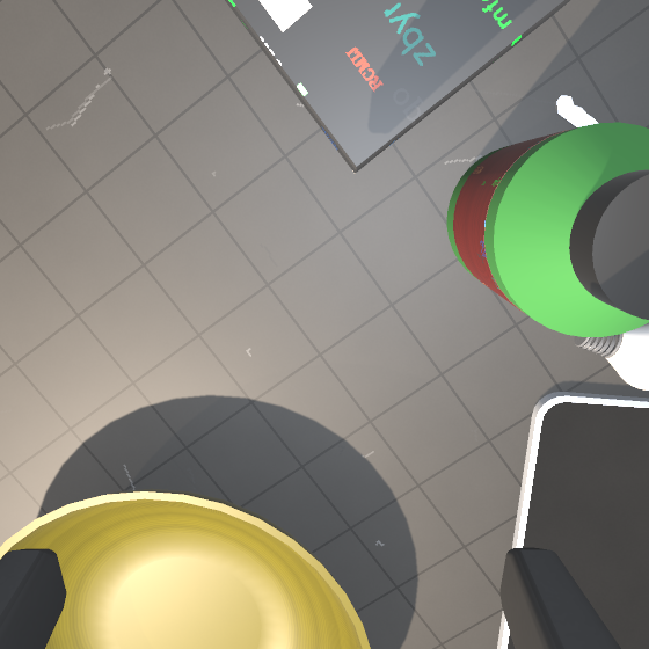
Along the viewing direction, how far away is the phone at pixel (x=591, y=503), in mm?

Its depth is about 241 mm.

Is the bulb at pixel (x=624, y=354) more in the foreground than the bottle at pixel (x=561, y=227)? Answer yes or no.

No

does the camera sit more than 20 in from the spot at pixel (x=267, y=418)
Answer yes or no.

No

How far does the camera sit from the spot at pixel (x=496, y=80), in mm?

Close to 216 mm.

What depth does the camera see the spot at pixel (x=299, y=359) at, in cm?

24.2 cm or so.

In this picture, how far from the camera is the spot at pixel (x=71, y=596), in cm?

Roughly 26.1 cm from the viewpoint.

